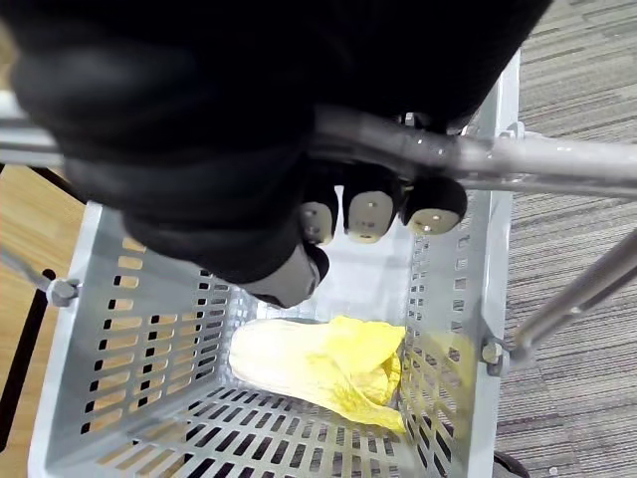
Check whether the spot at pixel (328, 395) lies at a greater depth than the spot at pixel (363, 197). Yes
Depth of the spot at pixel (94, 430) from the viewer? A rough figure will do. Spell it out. Twenty-three centimetres
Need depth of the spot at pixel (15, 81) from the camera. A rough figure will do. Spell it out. Five centimetres
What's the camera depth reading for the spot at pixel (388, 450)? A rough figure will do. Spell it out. Twenty-six centimetres
